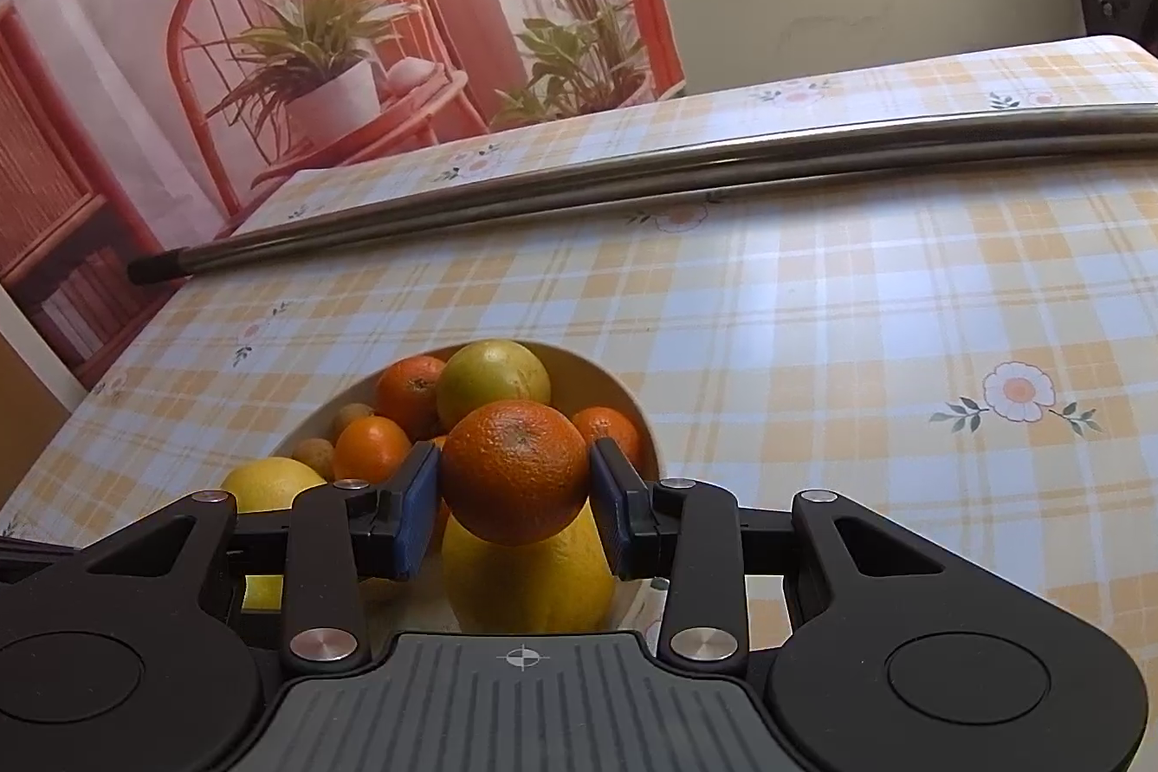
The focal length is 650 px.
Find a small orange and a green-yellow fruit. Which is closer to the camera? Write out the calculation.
Small orange: pixel (407, 384), depth: about 28.0 cm
Green-yellow fruit: pixel (484, 372), depth: about 25.1 cm
Compare the depths: 25.1 < 28.0
Closer: green-yellow fruit
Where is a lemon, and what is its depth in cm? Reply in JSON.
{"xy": [556, 583], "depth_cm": 16.7}
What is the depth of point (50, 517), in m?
0.372
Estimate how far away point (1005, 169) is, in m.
0.276
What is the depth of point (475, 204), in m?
0.437
